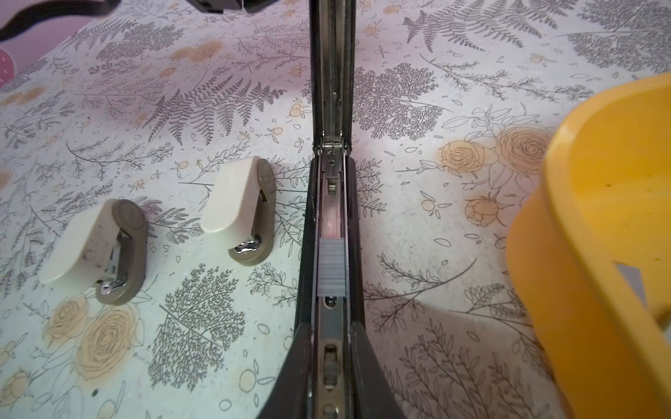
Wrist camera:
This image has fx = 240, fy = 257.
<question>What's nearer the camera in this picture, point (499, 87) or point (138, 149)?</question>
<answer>point (499, 87)</answer>
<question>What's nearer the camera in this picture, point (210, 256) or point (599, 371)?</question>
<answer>point (599, 371)</answer>
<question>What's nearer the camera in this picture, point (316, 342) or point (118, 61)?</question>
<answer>point (316, 342)</answer>
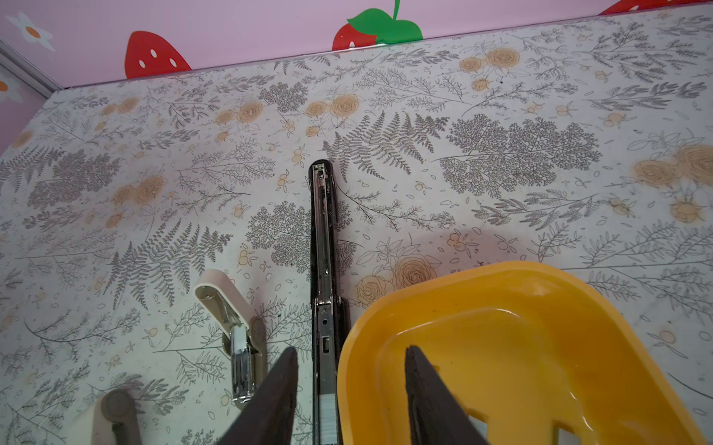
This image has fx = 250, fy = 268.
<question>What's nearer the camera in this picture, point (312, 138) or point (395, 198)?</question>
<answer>point (395, 198)</answer>
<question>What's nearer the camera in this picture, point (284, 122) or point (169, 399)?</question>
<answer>point (169, 399)</answer>
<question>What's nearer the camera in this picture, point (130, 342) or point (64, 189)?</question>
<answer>point (130, 342)</answer>
